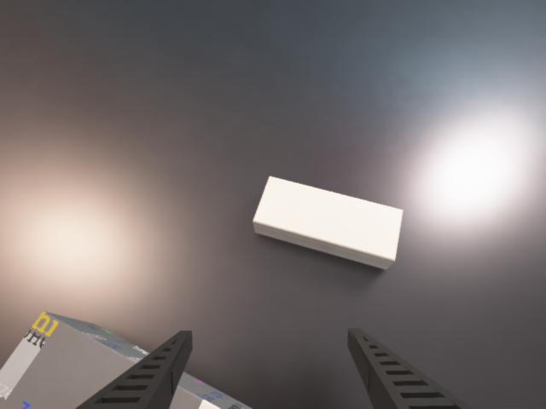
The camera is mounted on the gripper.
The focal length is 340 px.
### which one is more distant the point at (399, 37) or the block at (329, 222)
point at (399, 37)

### Using depth, how far is the point at (457, 50) from the block at (329, 222)? Answer in centimetres. Leave out the unit.
26.0

### camera to the point at (457, 50) distance pls
Answer in centimetres. Leave out the unit.
36.1

### Say whether the point at (328, 21) is located less than 50 centimeters from the camera that shot this.
Yes

### i need the depth for the point at (459, 233)
Answer in centimetres. Leave out the unit.
27.0

### How far is the point at (104, 169) away from the point at (328, 21)? Answer in centimetres. Leave out the unit.
29.3

### What is the depth value of the point at (104, 169)? Answer in centimetres. Leave out the unit.
30.8

### Does the camera see the point at (279, 196) at a greater distance than the point at (96, 99)?
No

